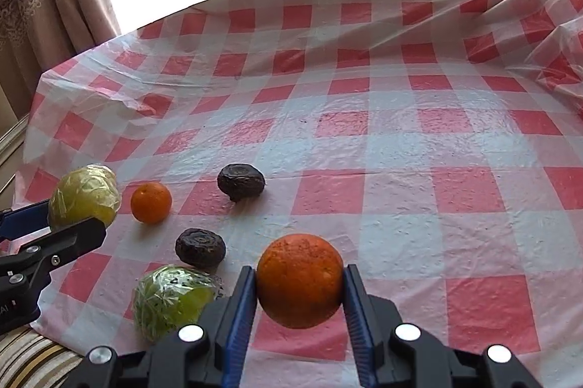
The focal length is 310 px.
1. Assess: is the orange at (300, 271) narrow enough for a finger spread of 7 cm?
Yes
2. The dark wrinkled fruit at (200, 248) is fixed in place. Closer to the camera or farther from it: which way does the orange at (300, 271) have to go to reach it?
Farther
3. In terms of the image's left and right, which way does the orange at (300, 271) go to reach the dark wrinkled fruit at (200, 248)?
Left
